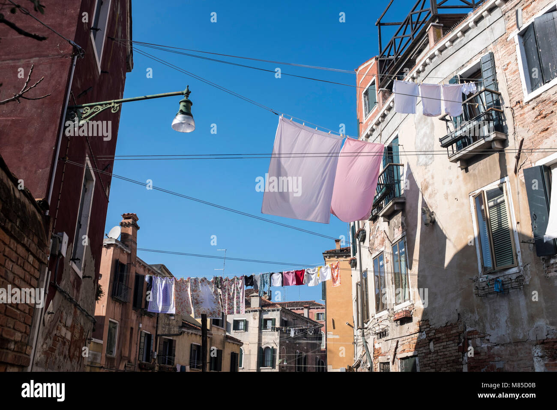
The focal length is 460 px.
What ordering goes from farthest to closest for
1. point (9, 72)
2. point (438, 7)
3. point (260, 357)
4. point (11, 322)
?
point (260, 357) → point (438, 7) → point (9, 72) → point (11, 322)

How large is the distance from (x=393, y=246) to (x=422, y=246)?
6.17 feet

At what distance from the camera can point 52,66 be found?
7.03 metres

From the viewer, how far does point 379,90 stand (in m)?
16.3

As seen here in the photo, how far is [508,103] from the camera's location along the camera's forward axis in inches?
391

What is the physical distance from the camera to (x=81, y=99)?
25.0 feet

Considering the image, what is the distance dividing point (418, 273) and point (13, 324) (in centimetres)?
985

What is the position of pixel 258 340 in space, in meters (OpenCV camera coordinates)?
(-2.05, 13.62, 46.56)

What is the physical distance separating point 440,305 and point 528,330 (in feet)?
8.63

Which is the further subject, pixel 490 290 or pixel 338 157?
pixel 338 157

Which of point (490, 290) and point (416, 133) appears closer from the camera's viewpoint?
point (490, 290)

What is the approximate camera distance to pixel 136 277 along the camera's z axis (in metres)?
23.9

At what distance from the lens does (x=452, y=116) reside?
37.9 ft

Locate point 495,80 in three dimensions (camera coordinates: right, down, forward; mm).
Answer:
(4846, -2785, 10336)

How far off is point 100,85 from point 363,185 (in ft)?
21.2

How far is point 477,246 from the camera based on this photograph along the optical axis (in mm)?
10211

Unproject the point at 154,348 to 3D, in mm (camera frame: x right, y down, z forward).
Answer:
(-6679, 7740, 24875)

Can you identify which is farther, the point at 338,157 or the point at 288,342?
the point at 288,342

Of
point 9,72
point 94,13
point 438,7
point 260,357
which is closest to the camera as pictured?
point 9,72

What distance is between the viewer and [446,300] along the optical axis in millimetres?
10992

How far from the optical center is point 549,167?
29.2 ft

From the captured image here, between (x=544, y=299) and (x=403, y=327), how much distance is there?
5005mm

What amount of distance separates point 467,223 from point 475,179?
1015 millimetres
